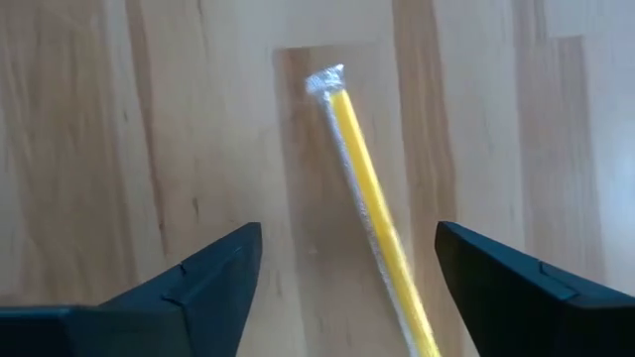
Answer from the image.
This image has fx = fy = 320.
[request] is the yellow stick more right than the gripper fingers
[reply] Yes
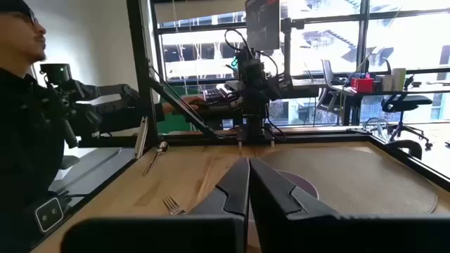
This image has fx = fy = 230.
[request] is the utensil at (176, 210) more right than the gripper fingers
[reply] No
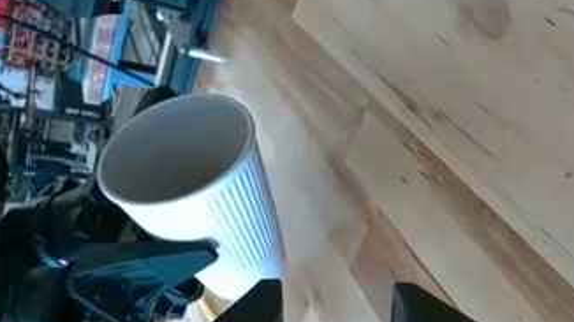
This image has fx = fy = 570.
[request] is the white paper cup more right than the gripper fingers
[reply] No
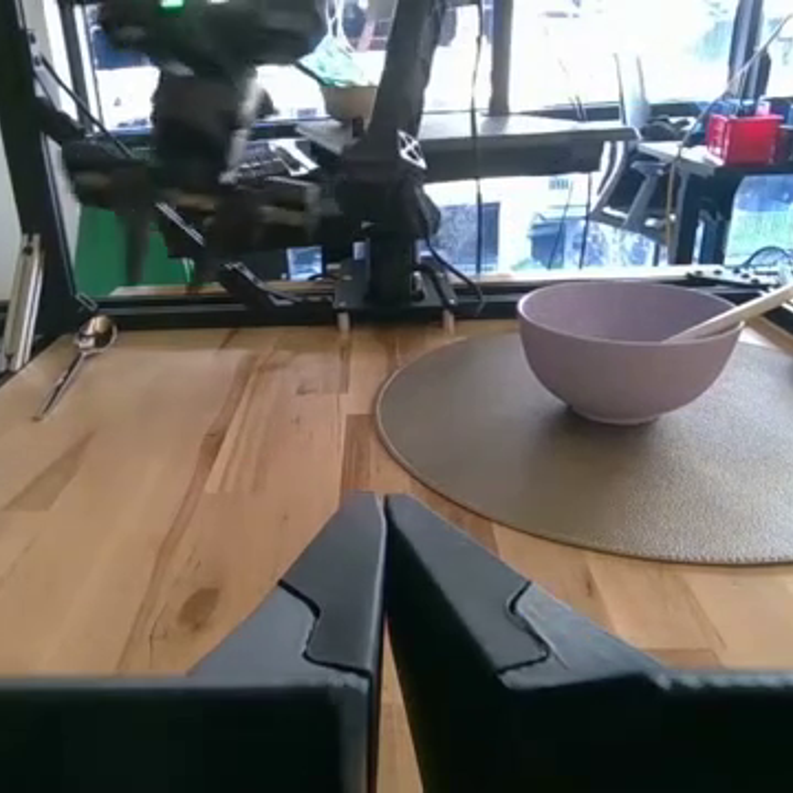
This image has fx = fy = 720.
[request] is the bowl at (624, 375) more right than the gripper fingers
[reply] Yes
